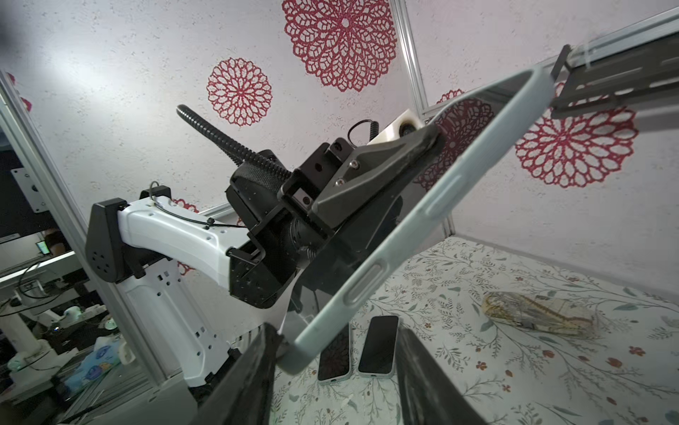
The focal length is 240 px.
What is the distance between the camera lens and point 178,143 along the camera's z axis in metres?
0.632

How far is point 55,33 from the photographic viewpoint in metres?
0.540

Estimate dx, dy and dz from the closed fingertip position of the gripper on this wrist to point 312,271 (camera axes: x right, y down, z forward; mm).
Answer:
(-15, -12, 57)

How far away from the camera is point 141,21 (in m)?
0.583

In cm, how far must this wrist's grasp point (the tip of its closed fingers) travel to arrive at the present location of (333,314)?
1.2

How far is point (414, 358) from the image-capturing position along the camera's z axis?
77 millimetres

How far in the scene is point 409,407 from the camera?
0.274 ft

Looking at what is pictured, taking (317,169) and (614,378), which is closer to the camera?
(317,169)

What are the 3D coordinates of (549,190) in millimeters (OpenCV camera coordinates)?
(504, -36, 564)

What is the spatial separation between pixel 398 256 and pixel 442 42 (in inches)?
31.88

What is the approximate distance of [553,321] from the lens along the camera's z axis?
16.11 inches

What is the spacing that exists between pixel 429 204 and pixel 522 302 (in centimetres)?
51.9

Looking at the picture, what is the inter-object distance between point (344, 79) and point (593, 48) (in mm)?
557

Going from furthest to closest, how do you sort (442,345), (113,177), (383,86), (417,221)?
(383,86) > (113,177) > (442,345) > (417,221)

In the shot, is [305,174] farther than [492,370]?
No

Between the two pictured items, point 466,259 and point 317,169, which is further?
point 466,259

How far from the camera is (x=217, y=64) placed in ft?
2.107

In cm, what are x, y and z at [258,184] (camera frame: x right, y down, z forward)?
(-8.0, -2.1, 23.9)

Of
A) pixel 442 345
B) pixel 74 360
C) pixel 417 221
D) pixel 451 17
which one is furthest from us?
pixel 74 360

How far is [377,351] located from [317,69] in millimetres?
725

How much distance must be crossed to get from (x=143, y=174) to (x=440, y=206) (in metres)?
0.762

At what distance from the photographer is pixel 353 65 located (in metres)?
0.759

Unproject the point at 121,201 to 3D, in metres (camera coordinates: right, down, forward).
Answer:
(-0.299, -0.006, 0.328)

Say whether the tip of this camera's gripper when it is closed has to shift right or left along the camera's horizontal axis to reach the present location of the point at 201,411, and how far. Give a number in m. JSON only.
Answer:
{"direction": "left", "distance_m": 0.032}

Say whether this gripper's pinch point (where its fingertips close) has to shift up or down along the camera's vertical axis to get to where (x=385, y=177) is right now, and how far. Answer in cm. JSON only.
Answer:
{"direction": "up", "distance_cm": 6.6}

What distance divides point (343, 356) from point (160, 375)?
1.735ft

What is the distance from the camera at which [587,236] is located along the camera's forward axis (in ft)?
1.724
